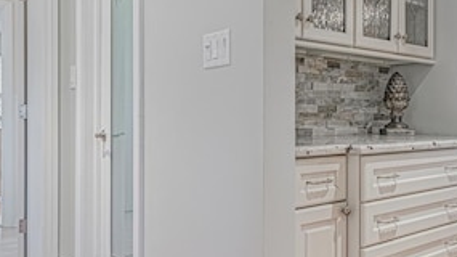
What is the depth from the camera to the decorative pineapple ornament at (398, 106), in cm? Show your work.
Edge pixels: (394, 71), (397, 133)
Real span across the line of sight: about 33.8 cm
Span in the image = sqrt((397 - 394)^2 + (133 - 71)^2) = 62 px
Focal length: about 500 px
Distance from the camera = focal length * real span / span in the image = 500 * 33.8 / 62 = 272.6 cm
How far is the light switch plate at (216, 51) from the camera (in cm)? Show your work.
Edge pixels: (216, 31), (216, 67)
Real span across the line of sight: about 12.2 cm
Span in the image = 67 - 31 = 36 px
Distance from the camera = focal length * real span / span in the image = 500 * 12.2 / 36 = 169.4 cm
